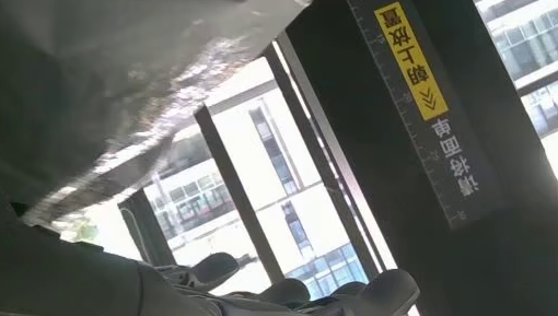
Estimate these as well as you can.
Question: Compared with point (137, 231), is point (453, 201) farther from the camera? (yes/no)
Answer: no

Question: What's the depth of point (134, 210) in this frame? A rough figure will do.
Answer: 309 cm

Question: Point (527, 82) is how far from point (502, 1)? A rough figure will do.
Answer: 57 cm

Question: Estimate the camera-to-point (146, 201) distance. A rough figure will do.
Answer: 312 cm

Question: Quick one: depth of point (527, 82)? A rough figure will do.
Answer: 308 cm

